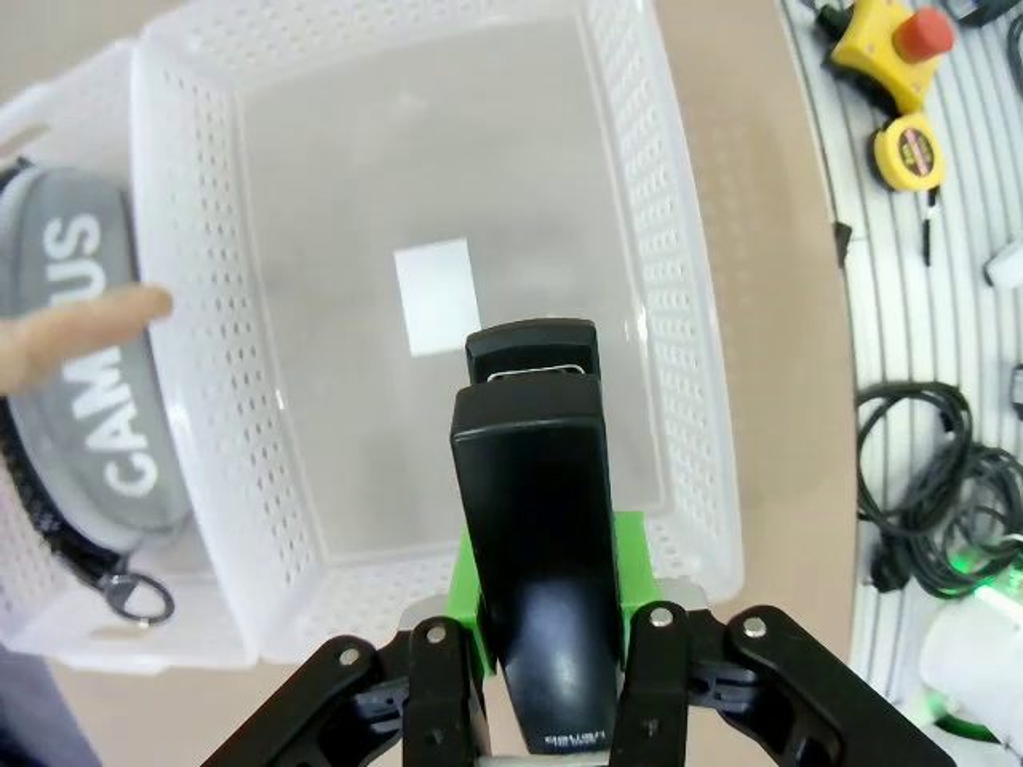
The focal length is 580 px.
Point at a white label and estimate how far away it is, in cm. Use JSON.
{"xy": [435, 272], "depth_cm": 27.0}
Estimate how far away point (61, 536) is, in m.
0.21
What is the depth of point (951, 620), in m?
0.42
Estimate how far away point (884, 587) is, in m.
0.42
